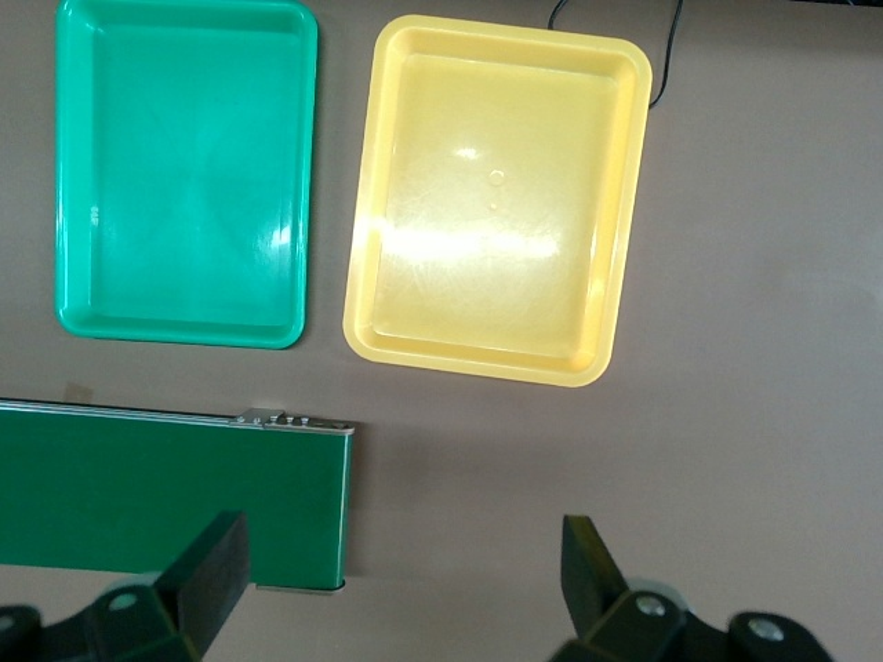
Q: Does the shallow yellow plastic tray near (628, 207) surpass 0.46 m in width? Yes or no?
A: No.
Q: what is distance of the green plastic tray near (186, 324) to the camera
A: It's roughly 0.547 m from the lens.
